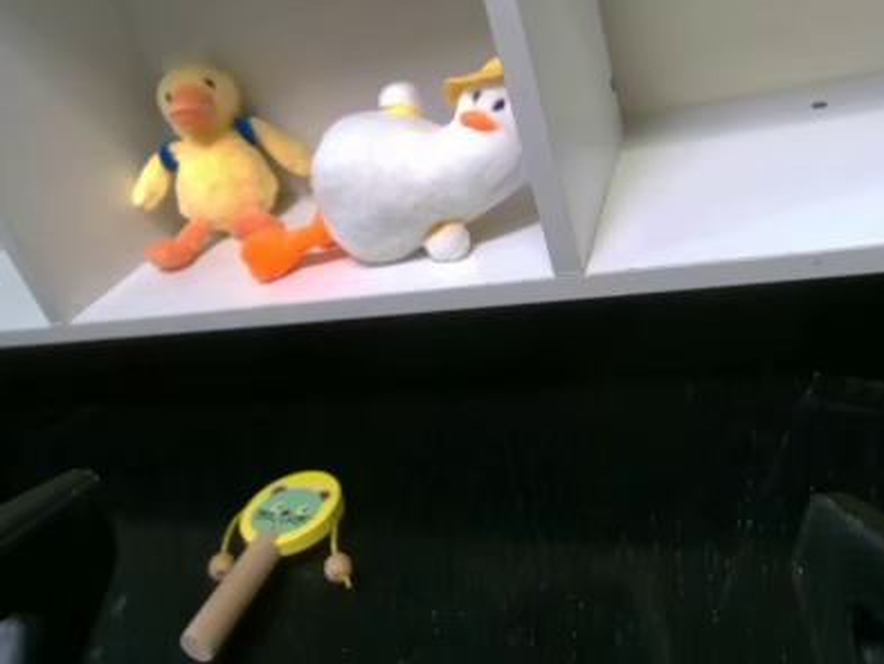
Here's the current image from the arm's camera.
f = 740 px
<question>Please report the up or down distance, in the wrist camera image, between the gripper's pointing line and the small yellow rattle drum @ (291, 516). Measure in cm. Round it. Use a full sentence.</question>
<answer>The up/down offset of the small yellow rattle drum @ (291, 516) from the tool axis, in the end effector's frame, is 19 centimeters down.</answer>
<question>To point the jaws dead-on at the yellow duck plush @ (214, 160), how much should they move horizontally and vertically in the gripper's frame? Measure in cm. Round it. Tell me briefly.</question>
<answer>Move the gripper 17 centimeters left and 9 centimeters down.</answer>
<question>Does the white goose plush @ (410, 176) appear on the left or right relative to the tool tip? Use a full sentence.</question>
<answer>To center on the white goose plush @ (410, 176), the arm must translate left.</answer>
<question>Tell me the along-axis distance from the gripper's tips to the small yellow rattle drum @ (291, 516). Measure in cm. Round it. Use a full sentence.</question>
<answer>To be level with the small yellow rattle drum @ (291, 516), the gripper must still advance 17 centimeters.</answer>
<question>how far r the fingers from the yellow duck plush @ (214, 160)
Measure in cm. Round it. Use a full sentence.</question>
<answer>The gap from the gripper tips to the yellow duck plush @ (214, 160) is around 41 centimeters.</answer>
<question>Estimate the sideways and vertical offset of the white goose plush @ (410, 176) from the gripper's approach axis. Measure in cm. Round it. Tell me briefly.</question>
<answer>It's 3 centimeters left and 5 centimeters down.</answer>
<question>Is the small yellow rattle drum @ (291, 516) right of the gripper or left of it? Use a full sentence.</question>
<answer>The small yellow rattle drum @ (291, 516) is positioned to the gripper's left.</answer>
